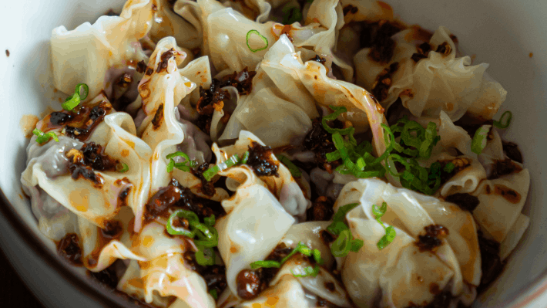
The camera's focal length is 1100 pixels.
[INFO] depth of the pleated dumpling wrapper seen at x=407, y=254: 31 cm.
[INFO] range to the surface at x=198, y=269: 32 cm.
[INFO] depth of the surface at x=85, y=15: 37 cm.
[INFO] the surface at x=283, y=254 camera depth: 32 cm.
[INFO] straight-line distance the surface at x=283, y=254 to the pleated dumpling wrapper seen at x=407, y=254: 4 cm.
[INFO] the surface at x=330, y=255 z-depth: 32 cm.
